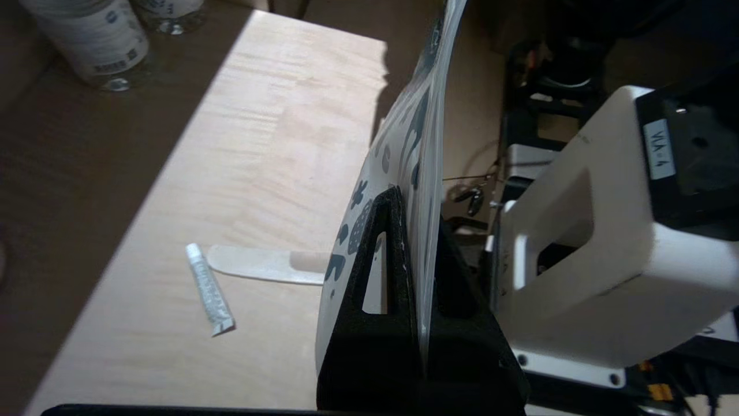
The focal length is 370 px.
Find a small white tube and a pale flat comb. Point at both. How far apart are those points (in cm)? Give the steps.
Small white tube: pixel (209, 290), depth ~ 27.1 cm
Pale flat comb: pixel (259, 264), depth ~ 29.2 cm
Difference in the image plane ~ 3.5 cm
Depth difference = 29.2 - 27.1 = 2.1 cm
Distance = sqrt(difference in the image plane**2 + depth difference**2) = sqrt(3.5**2 + 2.1**2) = 4.1 cm
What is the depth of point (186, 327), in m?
0.27
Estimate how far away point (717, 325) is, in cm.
37.9
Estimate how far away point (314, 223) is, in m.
0.32
